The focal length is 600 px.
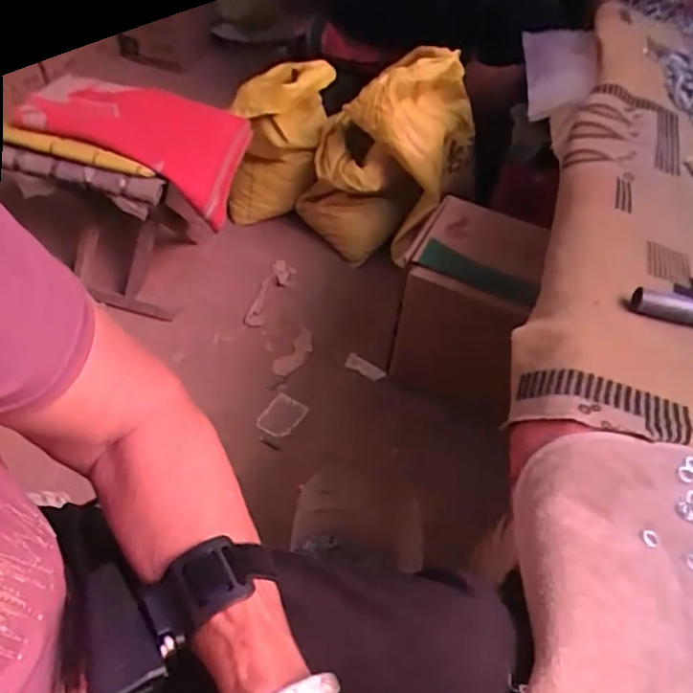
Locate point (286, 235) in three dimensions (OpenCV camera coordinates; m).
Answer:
(-0.119, -0.220, 1.190)

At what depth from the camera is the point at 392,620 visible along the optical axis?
13.42 inches

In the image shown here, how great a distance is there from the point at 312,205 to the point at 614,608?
0.963m

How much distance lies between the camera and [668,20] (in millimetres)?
962

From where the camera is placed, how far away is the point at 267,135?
1.101m

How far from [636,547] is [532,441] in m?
0.108

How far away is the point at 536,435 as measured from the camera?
1.516 ft

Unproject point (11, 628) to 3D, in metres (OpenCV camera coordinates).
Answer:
(-0.150, 0.126, 0.266)

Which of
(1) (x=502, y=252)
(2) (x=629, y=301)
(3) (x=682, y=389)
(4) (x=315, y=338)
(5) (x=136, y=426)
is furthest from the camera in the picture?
(4) (x=315, y=338)

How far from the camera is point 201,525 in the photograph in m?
0.311

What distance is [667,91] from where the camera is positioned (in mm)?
784

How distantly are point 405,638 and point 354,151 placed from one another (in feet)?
3.272

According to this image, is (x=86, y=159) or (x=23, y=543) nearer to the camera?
(x=23, y=543)

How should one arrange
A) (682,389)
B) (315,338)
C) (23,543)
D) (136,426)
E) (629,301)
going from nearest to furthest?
(23,543) → (136,426) → (682,389) → (629,301) → (315,338)

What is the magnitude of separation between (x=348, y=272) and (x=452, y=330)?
0.355m

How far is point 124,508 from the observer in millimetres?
323

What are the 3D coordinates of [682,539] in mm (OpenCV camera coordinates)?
(219, 125, 388)

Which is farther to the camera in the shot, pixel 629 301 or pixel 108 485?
pixel 629 301

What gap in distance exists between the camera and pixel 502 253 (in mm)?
863

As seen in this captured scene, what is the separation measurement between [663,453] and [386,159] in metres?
0.743

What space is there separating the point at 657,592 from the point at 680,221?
0.414m

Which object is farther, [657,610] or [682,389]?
[682,389]

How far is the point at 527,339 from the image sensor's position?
1.712 feet
